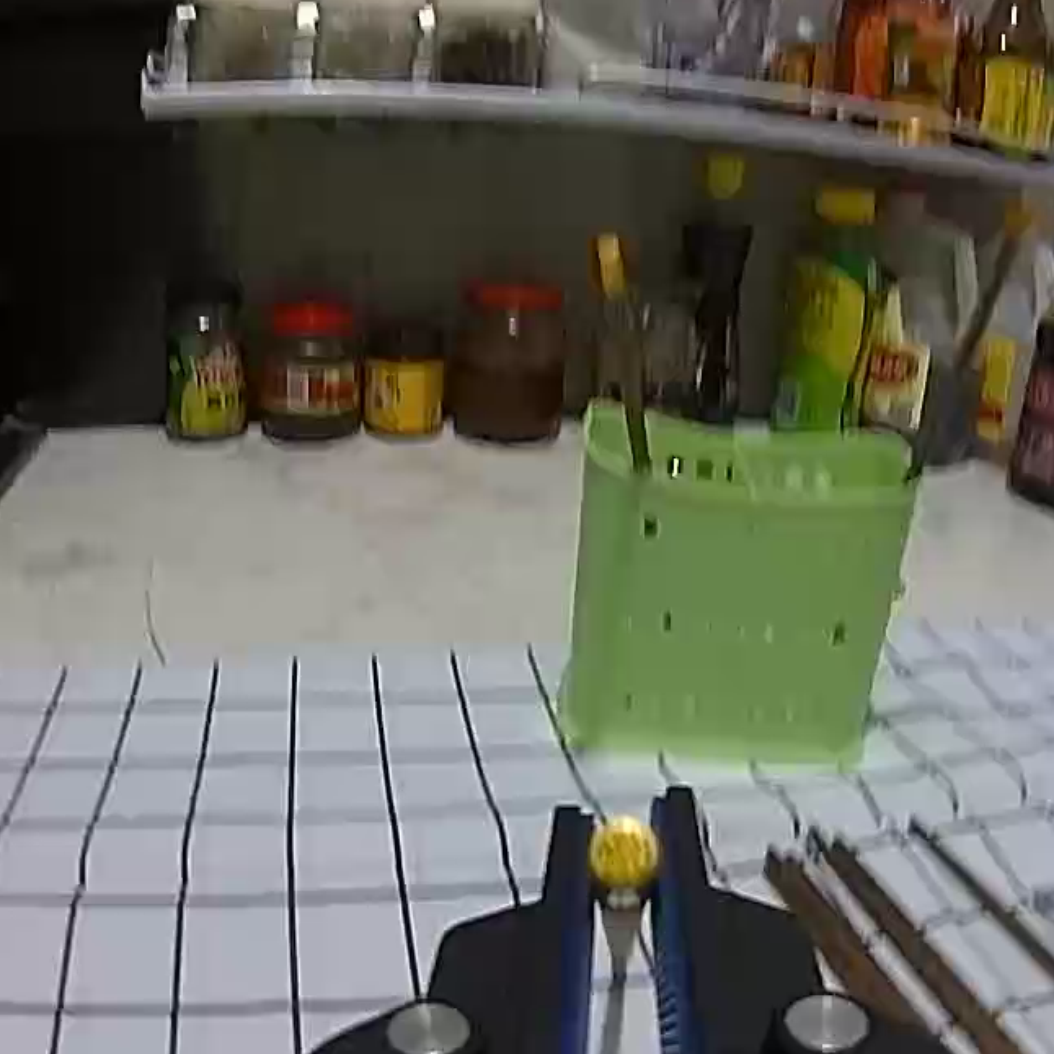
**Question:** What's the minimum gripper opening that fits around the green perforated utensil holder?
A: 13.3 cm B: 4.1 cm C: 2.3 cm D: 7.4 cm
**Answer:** A: 13.3 cm

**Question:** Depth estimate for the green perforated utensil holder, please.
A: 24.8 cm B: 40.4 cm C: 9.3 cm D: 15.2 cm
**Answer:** B: 40.4 cm

